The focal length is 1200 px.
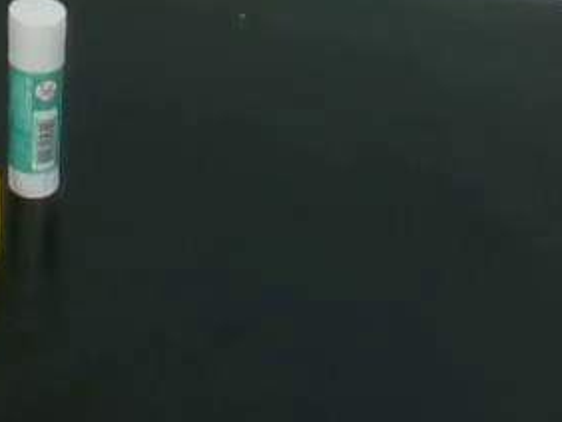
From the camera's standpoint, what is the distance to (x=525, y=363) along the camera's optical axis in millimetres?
404

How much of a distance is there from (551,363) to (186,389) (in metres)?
0.12

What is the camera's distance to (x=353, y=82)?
0.51 metres

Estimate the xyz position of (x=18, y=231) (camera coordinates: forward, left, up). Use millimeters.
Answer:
(411, 89, -7)

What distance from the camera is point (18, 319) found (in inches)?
15.01

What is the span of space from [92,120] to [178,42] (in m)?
0.07

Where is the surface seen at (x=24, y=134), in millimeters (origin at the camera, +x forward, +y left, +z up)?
(413, 88, 26)

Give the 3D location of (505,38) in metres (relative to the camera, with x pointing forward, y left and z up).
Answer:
(0.560, -0.104, 0.080)

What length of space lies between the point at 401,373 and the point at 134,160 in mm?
132

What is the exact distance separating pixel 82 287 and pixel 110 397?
47 mm

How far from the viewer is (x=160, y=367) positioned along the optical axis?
1.233 ft

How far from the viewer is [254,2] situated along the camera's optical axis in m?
0.55

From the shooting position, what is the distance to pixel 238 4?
543 mm

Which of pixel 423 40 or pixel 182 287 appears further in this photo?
pixel 423 40

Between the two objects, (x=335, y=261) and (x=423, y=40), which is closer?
(x=335, y=261)

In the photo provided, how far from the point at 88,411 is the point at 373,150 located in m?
0.17

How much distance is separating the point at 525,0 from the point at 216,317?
0.906 ft

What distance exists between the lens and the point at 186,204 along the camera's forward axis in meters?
0.44

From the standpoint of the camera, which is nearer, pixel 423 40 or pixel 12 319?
pixel 12 319

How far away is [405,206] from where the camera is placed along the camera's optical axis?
1.494ft

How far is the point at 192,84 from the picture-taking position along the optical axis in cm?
49.2
